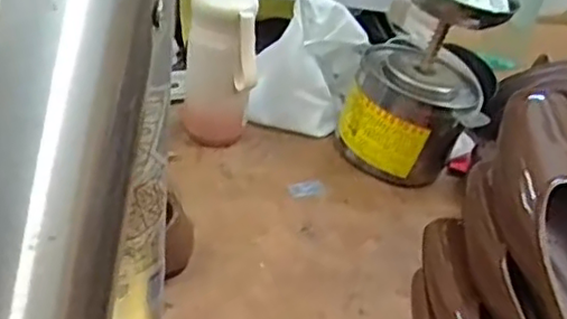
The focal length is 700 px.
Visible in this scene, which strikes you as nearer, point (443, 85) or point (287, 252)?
point (287, 252)

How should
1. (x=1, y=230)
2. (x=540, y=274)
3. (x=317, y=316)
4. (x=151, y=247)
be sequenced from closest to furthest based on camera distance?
1. (x=1, y=230)
2. (x=151, y=247)
3. (x=540, y=274)
4. (x=317, y=316)

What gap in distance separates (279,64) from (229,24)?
13.7cm

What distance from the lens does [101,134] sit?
0.113 m

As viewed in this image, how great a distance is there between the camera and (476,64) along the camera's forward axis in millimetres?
851

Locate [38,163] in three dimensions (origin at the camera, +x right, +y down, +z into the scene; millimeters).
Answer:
(-38, 1, 106)

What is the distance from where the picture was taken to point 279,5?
3.233 ft

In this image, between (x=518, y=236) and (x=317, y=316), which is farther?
(x=317, y=316)

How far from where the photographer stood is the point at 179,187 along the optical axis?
0.729 m

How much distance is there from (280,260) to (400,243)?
0.408 ft

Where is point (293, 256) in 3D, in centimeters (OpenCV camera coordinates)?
(0.9, 9.3, 67.0)

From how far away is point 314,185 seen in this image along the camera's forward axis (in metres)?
0.755

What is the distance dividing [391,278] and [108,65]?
579 mm

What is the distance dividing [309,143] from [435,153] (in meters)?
0.143

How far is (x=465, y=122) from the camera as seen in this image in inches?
29.92

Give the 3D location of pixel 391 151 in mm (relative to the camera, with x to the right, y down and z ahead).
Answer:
(117, -9, 767)

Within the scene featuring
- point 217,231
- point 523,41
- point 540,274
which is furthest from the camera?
point 523,41

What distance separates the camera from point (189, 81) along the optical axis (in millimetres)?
775

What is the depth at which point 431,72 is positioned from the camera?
0.766 metres

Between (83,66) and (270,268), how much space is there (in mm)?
556

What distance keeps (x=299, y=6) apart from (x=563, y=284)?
50.8 cm

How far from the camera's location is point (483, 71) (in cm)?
85.3

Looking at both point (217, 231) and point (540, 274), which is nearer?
point (540, 274)
